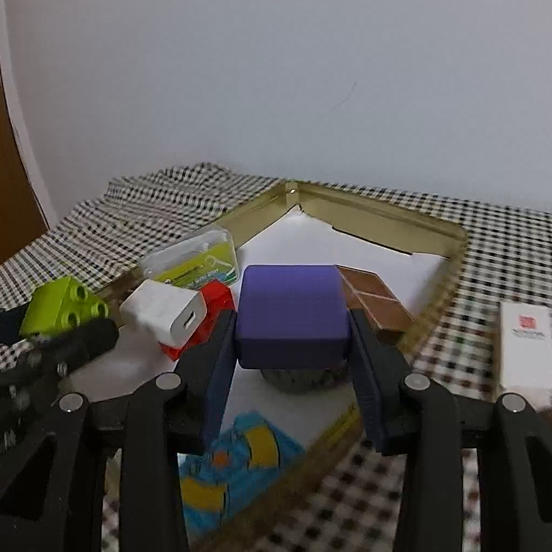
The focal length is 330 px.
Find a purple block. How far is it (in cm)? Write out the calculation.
Position in the image: (292, 317)
Opposite edges: (237, 317), (348, 317)
Apparent size = 348 - 237 = 111 px
Physical size ~ 3.9 cm
Distance from the camera = focal length * physical size / apparent size = 330 * 3.9 / 111 = 11.6 cm
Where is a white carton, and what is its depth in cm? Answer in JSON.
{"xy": [527, 343], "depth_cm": 16.3}
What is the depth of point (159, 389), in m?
0.072
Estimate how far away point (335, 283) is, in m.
0.128
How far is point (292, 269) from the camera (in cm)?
13.5
